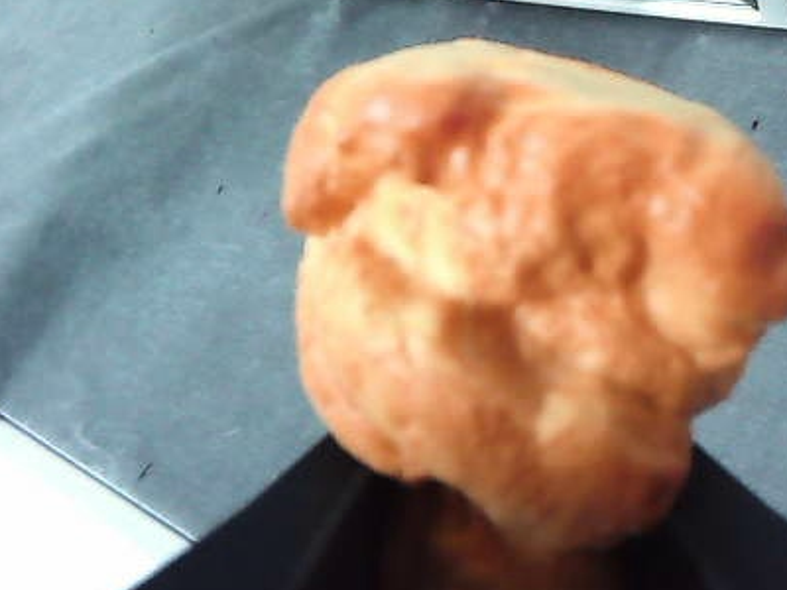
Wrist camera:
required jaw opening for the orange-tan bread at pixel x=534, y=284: 4.7 cm
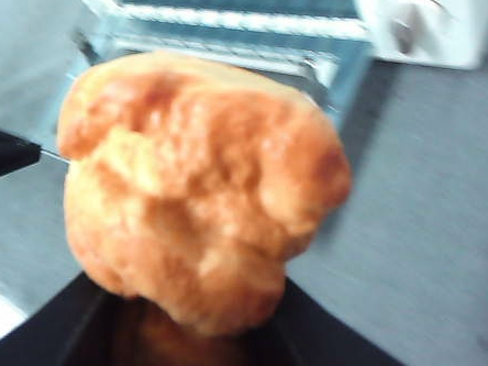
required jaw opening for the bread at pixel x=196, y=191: 4.6 cm
